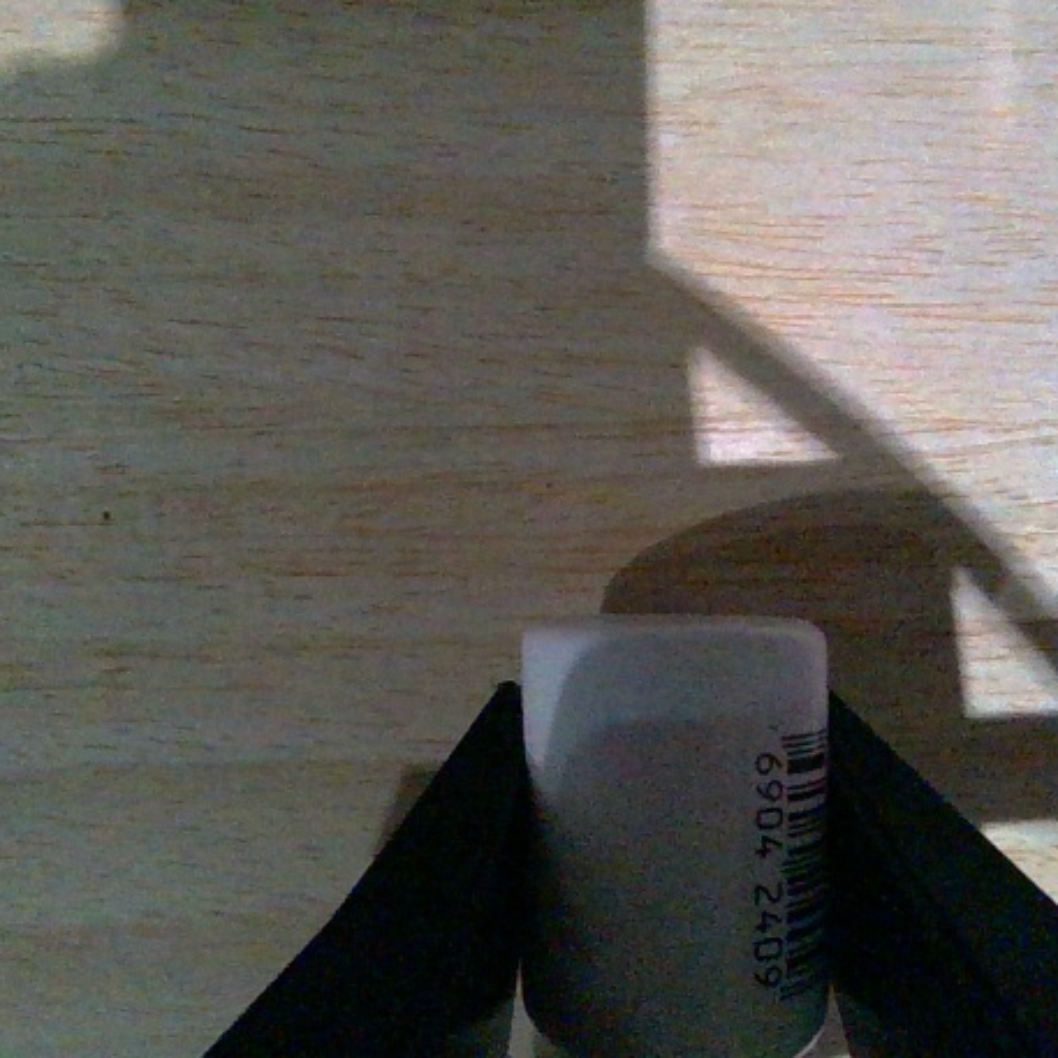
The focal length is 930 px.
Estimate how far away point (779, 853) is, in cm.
8.1
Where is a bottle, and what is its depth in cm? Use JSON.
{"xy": [677, 732], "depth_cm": 8.1}
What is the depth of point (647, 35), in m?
0.11
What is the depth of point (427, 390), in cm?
10.7
